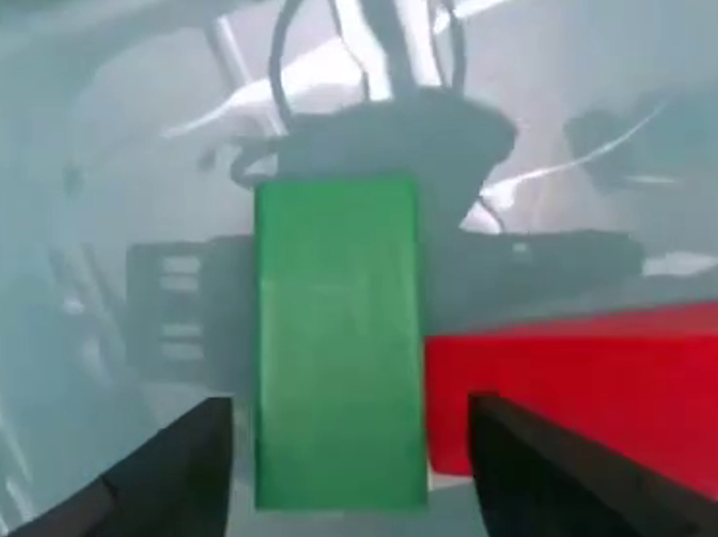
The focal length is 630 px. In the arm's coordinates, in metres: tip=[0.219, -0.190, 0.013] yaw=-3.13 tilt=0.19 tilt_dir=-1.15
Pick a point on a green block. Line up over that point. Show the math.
Green block: at (336, 342)
Spot straight below the gripper: (348, 422)
Error right in the picture: about -0.002 m
Error up in the picture: about 0.015 m
Picture right, in the arm's axes = (cos(yaw), sin(yaw)) = (cos(-3.13), sin(-3.13)) = (-1.000, -0.012)
Picture up, in the arm's axes = (-sin(yaw), cos(yaw)) = (0.012, -1.000)
Move = error right * picture right + error up * picture up = -0.002 * (-1.000, -0.012) + 0.015 * (0.012, -1.000) = (0.002, -0.015) m
Target = tip + move = (0.219, -0.190) + (0.002, -0.015) = (0.221, -0.205) m
Distance to move = sqrt(0.002^2 + (-0.015)^2) = 0.015 m
Lined up to begin with (within 0.02 m)? 0.015 < 0.02, so yes
